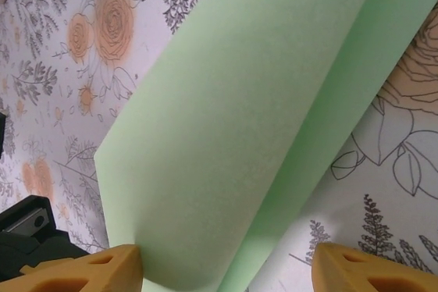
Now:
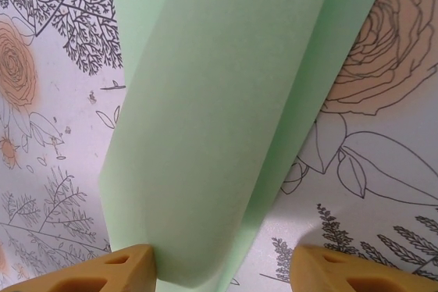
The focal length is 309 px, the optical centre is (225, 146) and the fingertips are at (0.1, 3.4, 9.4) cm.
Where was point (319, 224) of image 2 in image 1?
[362, 214]
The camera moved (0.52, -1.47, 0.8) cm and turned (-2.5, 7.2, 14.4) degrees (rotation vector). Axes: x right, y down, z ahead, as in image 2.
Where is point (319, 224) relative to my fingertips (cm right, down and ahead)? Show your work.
Match in image 1: (362, 214)
Lens distortion: small
Without the rotation = (362, 214) rotated by (2.5, -7.2, -14.4) degrees = (328, 168)
Disparity in y = 168 - 224 = -56 px
Pixels from centre = 168 - 146 = 22 px
Depth = (focal length × move down - pixels from centre × move ahead) / disparity = (309 × (-1.47) - 22 × 0.8) / (-56) = (-454.23 - 17.6) / (-56) = -471.83 / (-56) = 8.4 cm
Right of the camera = (x - centre x) × depth / focal length = (319 - 225) × 8.4 / 309 = 2.6 cm
Down from the camera = (y - centre y) × depth / focal length = (224 - 146) × 8.4 / 309 = 2.1 cm
Offset = (right, down, depth) - fingertips = (2.6, 2.1, 8.4) - (0.1, 3.4, 9.4) = (2.5, -1.3, -1.0) cm
Between the fingers? maybe
